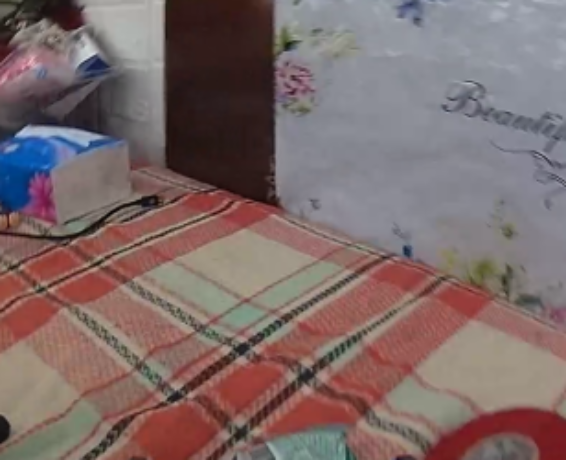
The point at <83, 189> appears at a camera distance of 0.443 meters.
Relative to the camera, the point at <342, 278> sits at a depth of 0.350 meters.
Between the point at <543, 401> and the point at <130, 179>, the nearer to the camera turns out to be the point at <543, 401>.
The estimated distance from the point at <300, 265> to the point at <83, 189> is 0.210 meters.
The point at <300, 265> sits 0.364 meters from the camera.
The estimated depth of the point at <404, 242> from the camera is 0.394 meters.
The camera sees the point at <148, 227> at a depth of 0.418 meters.
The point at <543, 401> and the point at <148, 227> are 0.312 meters apart.
